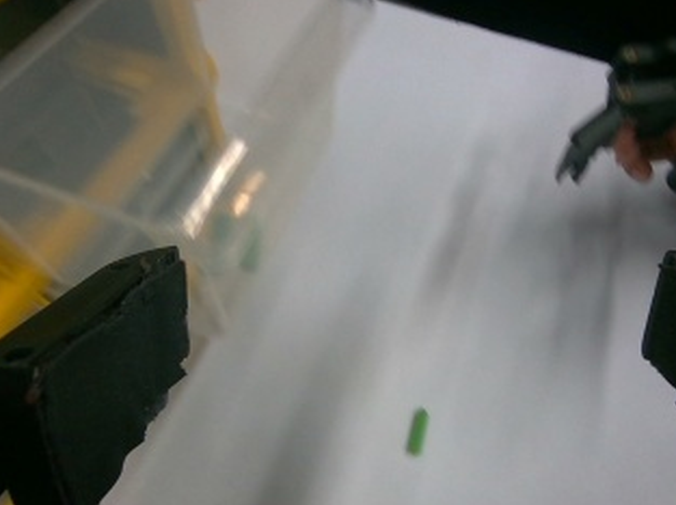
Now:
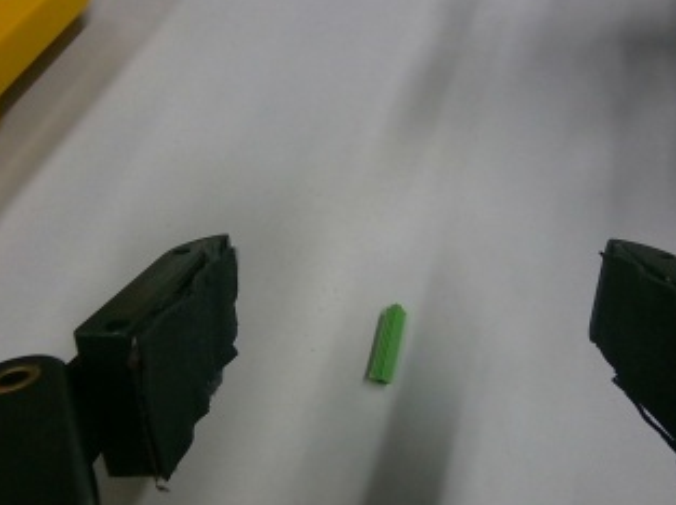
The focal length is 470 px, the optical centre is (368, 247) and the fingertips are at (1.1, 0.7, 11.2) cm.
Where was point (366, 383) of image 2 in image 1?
[403, 454]
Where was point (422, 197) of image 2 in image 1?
[437, 339]
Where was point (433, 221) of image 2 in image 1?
[443, 355]
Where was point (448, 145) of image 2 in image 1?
[453, 305]
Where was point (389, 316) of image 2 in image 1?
[418, 414]
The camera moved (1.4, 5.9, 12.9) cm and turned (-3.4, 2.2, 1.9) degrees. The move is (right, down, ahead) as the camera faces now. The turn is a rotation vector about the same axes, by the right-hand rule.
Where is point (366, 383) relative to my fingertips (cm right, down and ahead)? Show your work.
Same point in image 1: (403, 454)
Lens distortion: small
Corrected for the turn = (403, 454) rotated by (3.4, -2.2, -1.9) degrees = (390, 420)
Shift in y = 420 - 383 = 37 px
Pixels from centre = 420 - 247 = 173 px
Depth = (focal length * move down - pixels from centre * move ahead) / shift = (470 * 5.9 - 173 * 12.9) / 37 = (2773 - 2231.7) / 37 = 541.3 / 37 = 14.6 cm
Right of the camera = (x - centre x) * depth / focal length = (366 - 368) * 14.6 / 470 = -0.1 cm
Down from the camera = (y - centre y) * depth / focal length = (383 - 247) * 14.6 / 470 = 4.2 cm
Offset = (right, down, depth) - fingertips = (-0.1, 4.2, 14.6) - (1.1, 0.7, 11.2) = (-1.2, 3.5, 3.4) cm
Would the fingertips close on that exact spot? no
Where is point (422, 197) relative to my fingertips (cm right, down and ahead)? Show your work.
Same point in image 1: (437, 339)
Lens distortion: small
Corrected for the turn = (437, 339) rotated by (3.4, -2.2, -1.9) degrees = (421, 308)
Shift in y = 308 - 197 = 111 px
Pixels from centre = 308 - 247 = 61 px
Depth = (focal length * move down - pixels from centre * move ahead) / shift = (470 * 5.9 - 61 * 12.9) / 111 = (2773 - 786.9) / 111 = 1986.1 / 111 = 17.9 cm
Right of the camera = (x - centre x) * depth / focal length = (422 - 368) * 17.9 / 470 = 2.1 cm
Down from the camera = (y - centre y) * depth / focal length = (197 - 247) * 17.9 / 470 = -1.9 cm
Offset = (right, down, depth) - fingertips = (2.1, -1.9, 17.9) - (1.1, 0.7, 11.2) = (1.0, -2.6, 6.7) cm
Would the fingertips close on that exact spot? no
